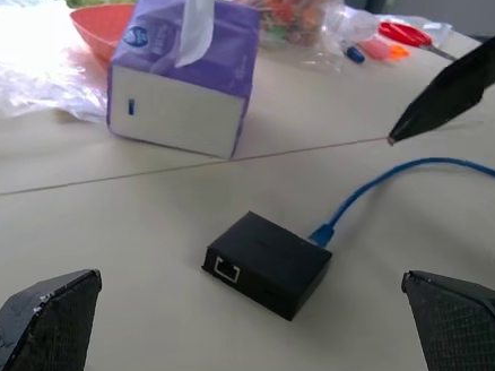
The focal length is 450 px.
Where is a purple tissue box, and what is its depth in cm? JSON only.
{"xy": [191, 106], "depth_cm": 30.7}
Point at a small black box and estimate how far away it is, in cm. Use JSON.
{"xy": [259, 258], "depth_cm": 23.2}
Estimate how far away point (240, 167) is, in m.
0.332
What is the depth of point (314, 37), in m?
0.542
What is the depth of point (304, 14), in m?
0.523
